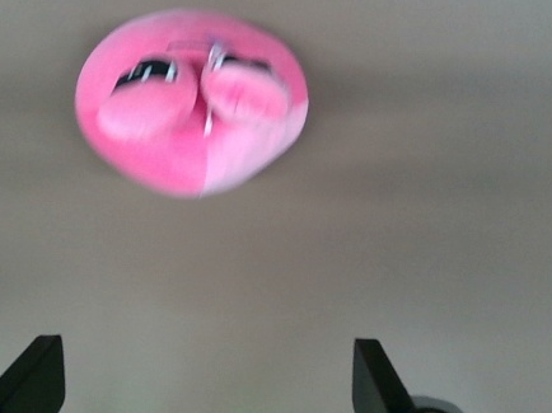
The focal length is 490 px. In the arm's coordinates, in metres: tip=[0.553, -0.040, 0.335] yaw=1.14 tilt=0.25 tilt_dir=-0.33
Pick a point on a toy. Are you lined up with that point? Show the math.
Toy: at (195, 107)
Where the gripper would land: (221, 160)
Offset right in the picture ≈ -0.014 m
Offset up in the picture ≈ 0.041 m
Picture right, in the arm's axes = (cos(yaw), sin(yaw)) = (cos(1.14), sin(1.14)) = (0.418, 0.909)
Picture up, in the arm's axes = (-sin(yaw), cos(yaw)) = (-0.909, 0.418)
Move = offset right × picture right + offset up × picture up = -0.014 × (0.418, 0.909) + 0.041 × (-0.909, 0.418) = (-0.043, 0.004) m
Goal = tip + move = (0.553, -0.040) + (-0.043, 0.004) = (0.510, -0.036) m
Length of the move = √((-0.043)² + 0.004²) = 0.043 m
Lined up (within 0.02 m)? 0.043 ≥ 0.02, so no
